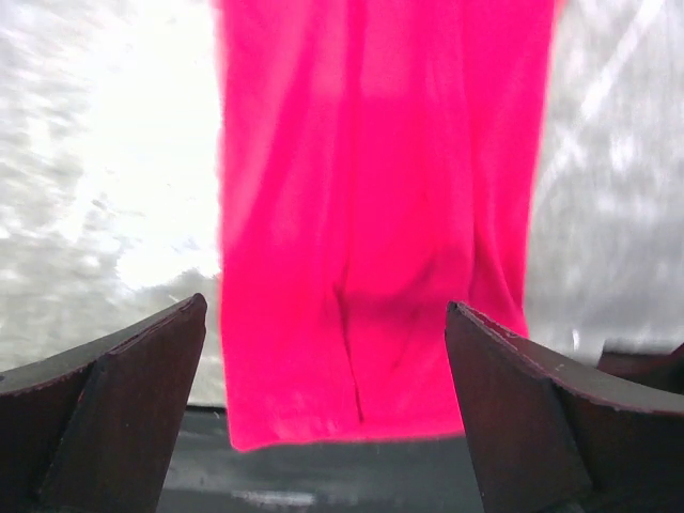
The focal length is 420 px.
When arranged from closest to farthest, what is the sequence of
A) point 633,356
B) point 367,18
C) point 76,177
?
point 633,356 → point 367,18 → point 76,177

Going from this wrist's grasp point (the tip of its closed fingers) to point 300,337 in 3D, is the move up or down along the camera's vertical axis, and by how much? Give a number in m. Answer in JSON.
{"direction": "down", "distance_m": 0.038}

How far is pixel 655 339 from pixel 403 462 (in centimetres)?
21.4

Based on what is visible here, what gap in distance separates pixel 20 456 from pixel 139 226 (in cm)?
24.8

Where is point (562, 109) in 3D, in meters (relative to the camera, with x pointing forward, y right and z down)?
(0.284, 0.152, -0.103)

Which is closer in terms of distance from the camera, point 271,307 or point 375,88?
point 375,88

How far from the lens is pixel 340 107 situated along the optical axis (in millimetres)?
272

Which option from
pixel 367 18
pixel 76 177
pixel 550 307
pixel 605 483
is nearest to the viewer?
pixel 605 483

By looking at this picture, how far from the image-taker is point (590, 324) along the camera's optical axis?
311 mm

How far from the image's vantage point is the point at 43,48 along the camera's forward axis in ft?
0.879

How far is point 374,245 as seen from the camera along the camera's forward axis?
29.1 centimetres

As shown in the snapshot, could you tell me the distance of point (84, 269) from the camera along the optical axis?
0.294 metres

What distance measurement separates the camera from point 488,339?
10.5cm

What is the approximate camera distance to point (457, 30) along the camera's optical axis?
0.856 feet

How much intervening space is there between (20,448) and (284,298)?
0.757 feet

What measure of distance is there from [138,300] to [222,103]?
0.496 ft

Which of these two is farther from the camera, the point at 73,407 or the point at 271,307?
the point at 271,307

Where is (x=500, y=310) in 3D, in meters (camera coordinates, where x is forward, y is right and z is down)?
(0.302, 0.116, 0.037)

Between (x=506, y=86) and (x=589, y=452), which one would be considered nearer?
(x=589, y=452)

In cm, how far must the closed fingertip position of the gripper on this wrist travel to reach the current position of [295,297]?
14.8

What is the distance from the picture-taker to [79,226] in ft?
0.947

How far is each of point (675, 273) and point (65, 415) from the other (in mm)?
378

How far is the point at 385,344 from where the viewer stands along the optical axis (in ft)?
1.001

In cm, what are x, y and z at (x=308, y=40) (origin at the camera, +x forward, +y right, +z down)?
(26.4, -2.0, -13.9)

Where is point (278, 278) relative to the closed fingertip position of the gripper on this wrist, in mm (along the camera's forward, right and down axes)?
(144, -37, -4)

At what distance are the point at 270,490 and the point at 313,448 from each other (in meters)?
0.048

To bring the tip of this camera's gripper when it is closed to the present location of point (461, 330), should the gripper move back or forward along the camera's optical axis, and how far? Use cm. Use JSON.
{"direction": "back", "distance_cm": 2.0}
